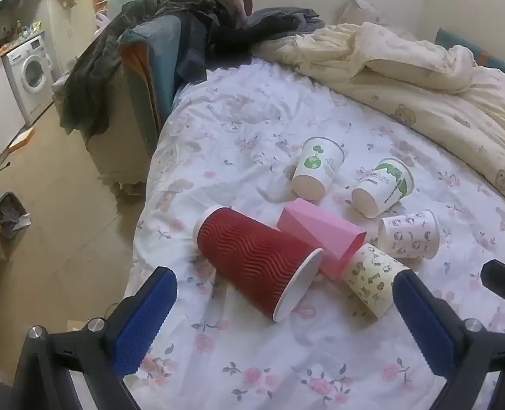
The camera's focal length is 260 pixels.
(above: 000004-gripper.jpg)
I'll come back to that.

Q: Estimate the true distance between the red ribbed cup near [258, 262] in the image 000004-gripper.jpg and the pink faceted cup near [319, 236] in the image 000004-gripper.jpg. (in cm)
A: 8.1
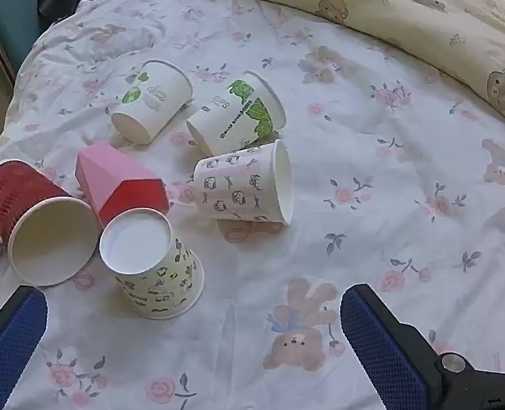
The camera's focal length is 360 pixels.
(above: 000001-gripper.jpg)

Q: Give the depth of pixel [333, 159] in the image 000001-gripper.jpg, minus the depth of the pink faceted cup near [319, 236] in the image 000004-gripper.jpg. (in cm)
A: 8.6
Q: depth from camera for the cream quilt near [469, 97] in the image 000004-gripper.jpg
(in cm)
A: 52.5
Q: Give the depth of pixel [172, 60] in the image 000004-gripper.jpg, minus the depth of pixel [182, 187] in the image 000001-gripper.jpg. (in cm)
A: 18.6
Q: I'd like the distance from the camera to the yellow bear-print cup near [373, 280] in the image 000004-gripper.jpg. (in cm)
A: 23.5
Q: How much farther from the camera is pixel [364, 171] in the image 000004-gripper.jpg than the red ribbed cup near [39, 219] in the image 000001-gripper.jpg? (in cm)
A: 17.0
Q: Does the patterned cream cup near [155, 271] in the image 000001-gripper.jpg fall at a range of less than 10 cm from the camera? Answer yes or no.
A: no
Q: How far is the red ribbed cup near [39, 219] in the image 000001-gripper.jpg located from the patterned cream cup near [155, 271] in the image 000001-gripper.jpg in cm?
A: 11.3
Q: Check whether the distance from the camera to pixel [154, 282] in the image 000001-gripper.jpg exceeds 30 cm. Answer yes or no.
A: no
